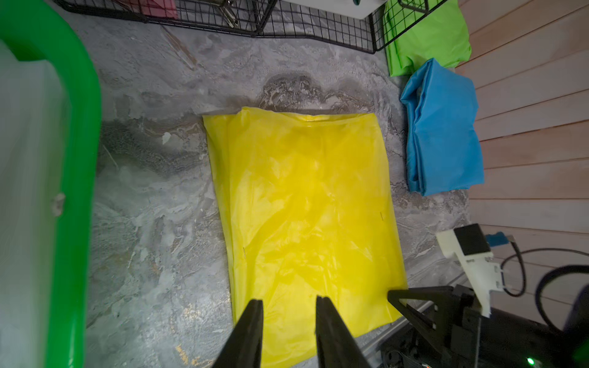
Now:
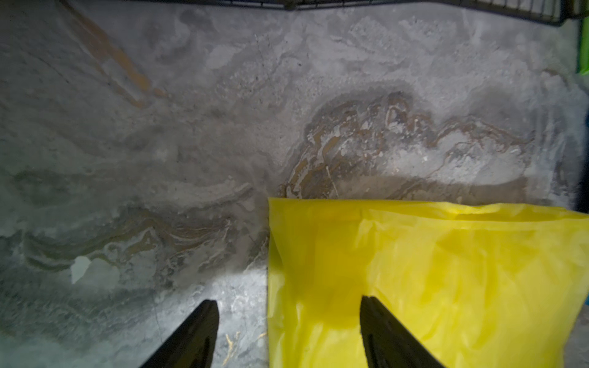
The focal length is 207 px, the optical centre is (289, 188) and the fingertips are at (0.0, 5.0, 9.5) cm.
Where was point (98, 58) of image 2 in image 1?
[176, 49]
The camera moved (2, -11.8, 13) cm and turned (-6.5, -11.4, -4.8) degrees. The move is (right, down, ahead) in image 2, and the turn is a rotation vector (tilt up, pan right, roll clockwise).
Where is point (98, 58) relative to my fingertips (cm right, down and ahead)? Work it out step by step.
Match in image 1: (176, 49)
Lens distortion: small
Corrected for the turn = (176, 49) rotated by (6.5, 11.4, 4.8) degrees = (230, 18)
Parallax in x = 230 - 98 = 132 px
Pixels from centre = 230 - 289 = -59 px
Depth = (focal length * move right - pixels from centre * move ahead) / parallax = (207 * 2 - (-59) * 13) / 132 = (414 - (-767)) / 132 = 1181 / 132 = 8.9 cm
Right of the camera ~ -8.2 cm
Down from the camera ~ -5.3 cm
From the fingertips = (right, down, depth) - fingertips = (-8.2, -5.3, 8.9) - (0.0, 5.0, 9.5) = (-8.2, -10.3, -0.6) cm
Between the fingers? no
